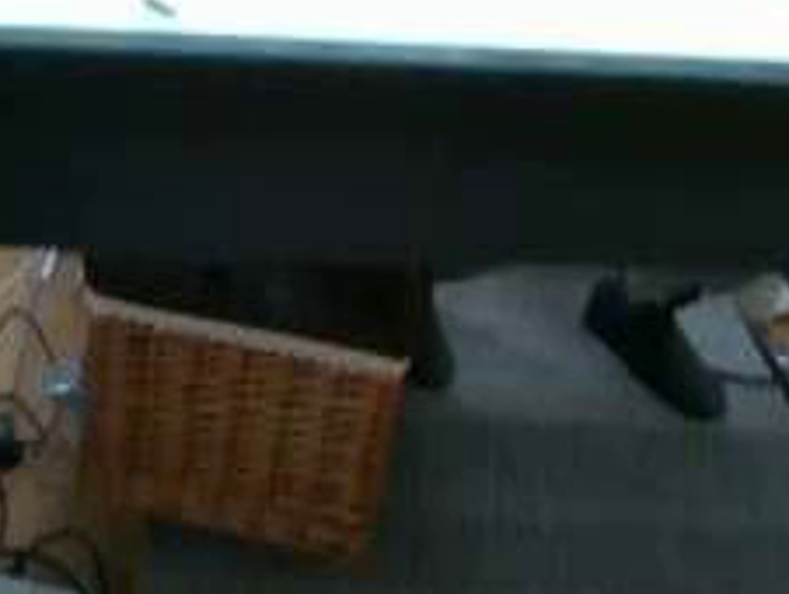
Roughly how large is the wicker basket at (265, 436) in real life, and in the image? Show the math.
Physical size ≈ 28.3 cm
Edge pixels: (91, 400), (388, 463)
Size in pixels = √((388 - 91)² + (463 - 400)²) = 304 px
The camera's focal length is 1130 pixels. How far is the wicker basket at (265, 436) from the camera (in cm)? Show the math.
Distance = focal length × physical size / size in pixels = 1130 × 28.3 / 304 = 105.2 cm
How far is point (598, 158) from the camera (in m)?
0.245
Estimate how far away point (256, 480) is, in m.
1.074
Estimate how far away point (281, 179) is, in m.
0.247
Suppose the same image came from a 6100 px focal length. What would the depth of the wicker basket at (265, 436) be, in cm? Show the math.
Distance = focal length × physical size / size in pixels = 6100 × 28.3 / 304 = 567.9 cm
